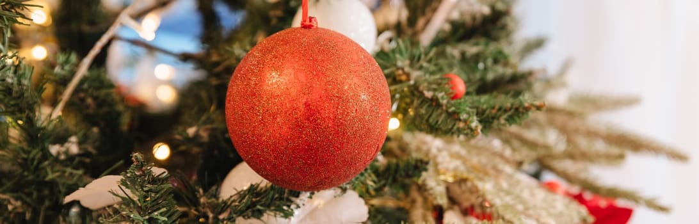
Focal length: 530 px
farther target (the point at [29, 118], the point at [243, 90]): The point at [29, 118]
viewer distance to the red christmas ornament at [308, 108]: 242 mm
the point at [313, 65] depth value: 247 mm
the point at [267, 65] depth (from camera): 251 mm
